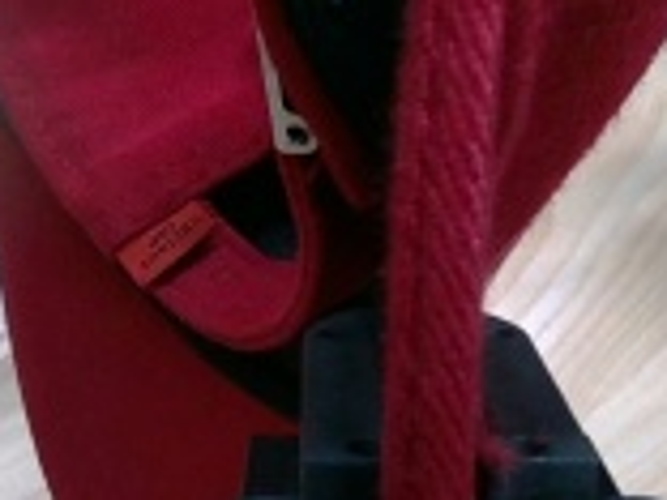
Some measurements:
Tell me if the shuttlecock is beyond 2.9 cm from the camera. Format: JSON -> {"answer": null}
Find the ribbed red strap. Give the pixel, then the depth in cm. Format: JSON -> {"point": [438, 352], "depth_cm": 6.9}
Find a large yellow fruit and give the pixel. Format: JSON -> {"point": null}
